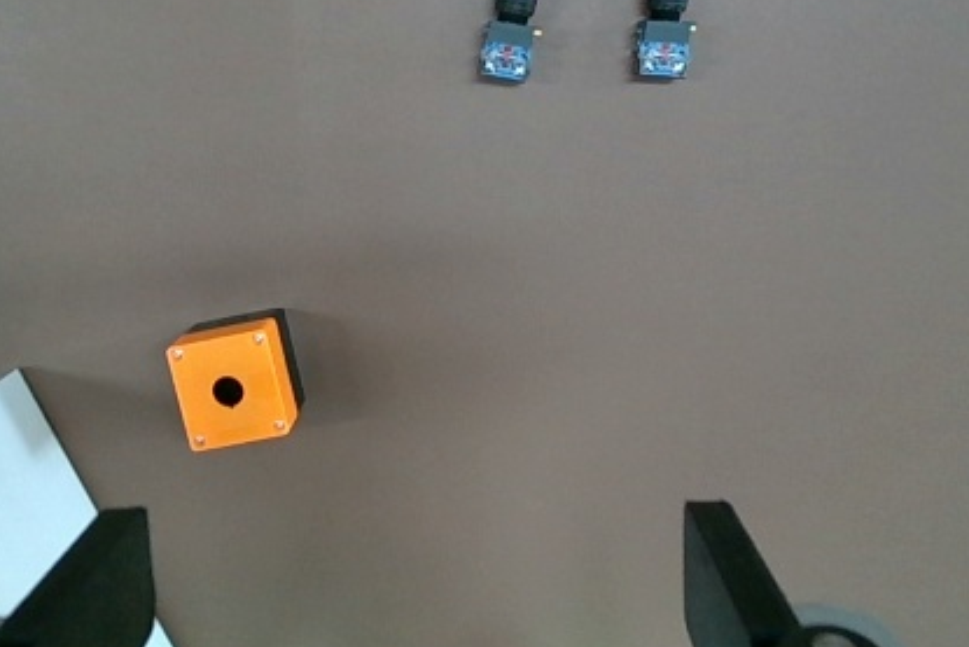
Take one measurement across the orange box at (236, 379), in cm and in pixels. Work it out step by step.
Real size: about 8.7 cm
Edge pixels: (222, 320), (251, 440)
Size in pixels = sqrt((251 - 222)^2 + (440 - 320)^2) = 123 px
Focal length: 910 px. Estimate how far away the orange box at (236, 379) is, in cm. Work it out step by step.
Distance from the camera = focal length * real size / size in pixels = 910 * 8.7 / 123 = 64.4 cm
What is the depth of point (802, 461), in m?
0.70
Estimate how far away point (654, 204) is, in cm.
67.2
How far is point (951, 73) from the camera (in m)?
0.66
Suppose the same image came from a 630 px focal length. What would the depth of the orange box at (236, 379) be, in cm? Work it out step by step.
Distance from the camera = focal length * real size / size in pixels = 630 * 8.7 / 123 = 44.6 cm
